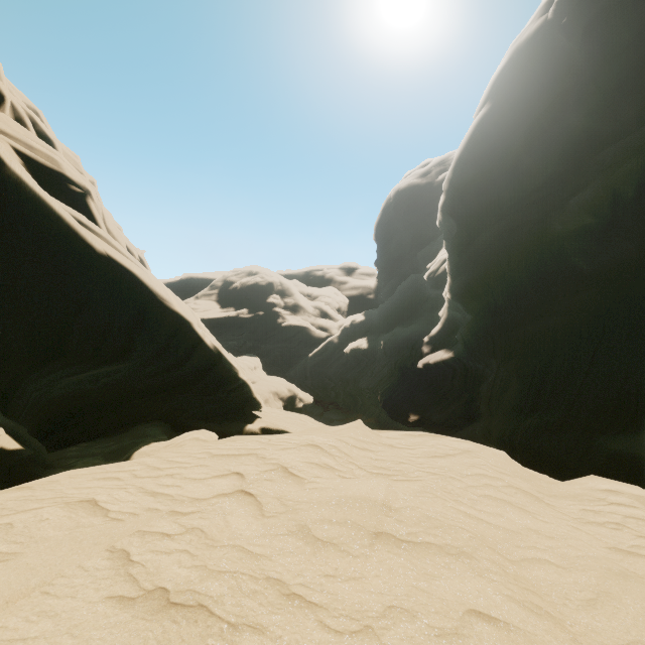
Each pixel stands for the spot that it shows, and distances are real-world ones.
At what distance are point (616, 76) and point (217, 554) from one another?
26.0 metres

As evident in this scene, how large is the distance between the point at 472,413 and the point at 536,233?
16695mm

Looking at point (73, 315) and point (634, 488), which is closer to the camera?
point (634, 488)

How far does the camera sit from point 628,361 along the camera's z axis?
49.6ft

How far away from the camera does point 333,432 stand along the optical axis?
5.06 meters

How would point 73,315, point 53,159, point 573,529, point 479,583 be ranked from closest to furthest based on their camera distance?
point 479,583 → point 573,529 → point 73,315 → point 53,159

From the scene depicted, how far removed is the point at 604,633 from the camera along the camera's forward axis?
2.17m

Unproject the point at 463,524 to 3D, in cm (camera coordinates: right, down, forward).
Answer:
(129, 185, 295)

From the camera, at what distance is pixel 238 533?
2.45 meters

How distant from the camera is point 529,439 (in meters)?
17.7

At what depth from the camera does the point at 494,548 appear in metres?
2.79

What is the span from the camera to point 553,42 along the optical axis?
19.9 meters

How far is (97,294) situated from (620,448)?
19.4 m

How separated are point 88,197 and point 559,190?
25.3m

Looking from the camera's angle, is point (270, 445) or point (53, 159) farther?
point (53, 159)

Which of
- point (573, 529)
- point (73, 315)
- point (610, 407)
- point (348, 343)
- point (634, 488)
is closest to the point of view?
point (573, 529)

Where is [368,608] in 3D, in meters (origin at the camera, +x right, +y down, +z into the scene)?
(0.28, 1.73, 1.96)

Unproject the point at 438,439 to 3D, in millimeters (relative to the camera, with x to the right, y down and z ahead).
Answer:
(1932, 1948, 5352)

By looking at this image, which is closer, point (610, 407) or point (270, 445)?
point (270, 445)

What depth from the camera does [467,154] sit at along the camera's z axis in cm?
2566

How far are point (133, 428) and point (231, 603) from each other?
39.7 ft

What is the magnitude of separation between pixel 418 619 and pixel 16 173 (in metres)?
10.7

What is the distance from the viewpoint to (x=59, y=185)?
10.8 m
